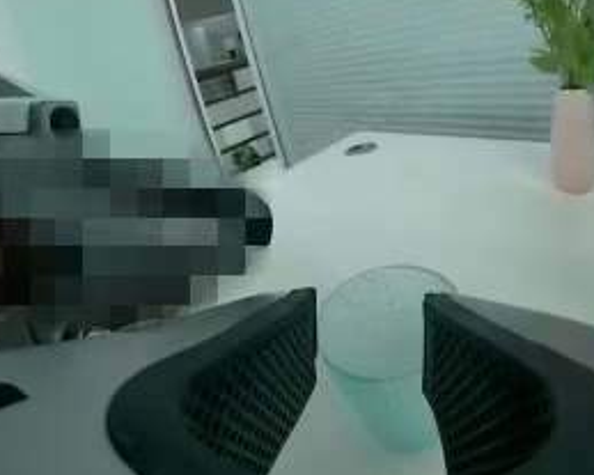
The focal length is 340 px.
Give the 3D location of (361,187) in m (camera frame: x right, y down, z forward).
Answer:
(0.097, -0.075, 0.525)

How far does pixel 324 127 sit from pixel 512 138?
0.593 metres

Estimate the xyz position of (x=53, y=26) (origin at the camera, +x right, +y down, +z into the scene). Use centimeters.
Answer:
(-129.6, -94.1, 142.4)

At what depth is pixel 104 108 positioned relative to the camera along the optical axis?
171.3cm

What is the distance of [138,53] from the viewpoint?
1695 mm

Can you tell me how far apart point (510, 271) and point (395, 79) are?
0.580m

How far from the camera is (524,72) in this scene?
47.5 cm

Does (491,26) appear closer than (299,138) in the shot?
Yes

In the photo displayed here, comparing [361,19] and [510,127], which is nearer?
[510,127]

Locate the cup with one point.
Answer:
(381, 363)

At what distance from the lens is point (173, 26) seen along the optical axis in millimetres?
1706

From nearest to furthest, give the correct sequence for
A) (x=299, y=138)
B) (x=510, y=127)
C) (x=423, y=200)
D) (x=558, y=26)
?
(x=558, y=26)
(x=423, y=200)
(x=510, y=127)
(x=299, y=138)

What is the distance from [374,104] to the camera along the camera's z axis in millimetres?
811

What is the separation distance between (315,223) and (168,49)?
180.3cm

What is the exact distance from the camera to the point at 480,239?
0.338 metres

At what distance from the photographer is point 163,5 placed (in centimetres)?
164.4

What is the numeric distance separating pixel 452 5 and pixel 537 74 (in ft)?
0.689

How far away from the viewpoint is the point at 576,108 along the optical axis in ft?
0.884
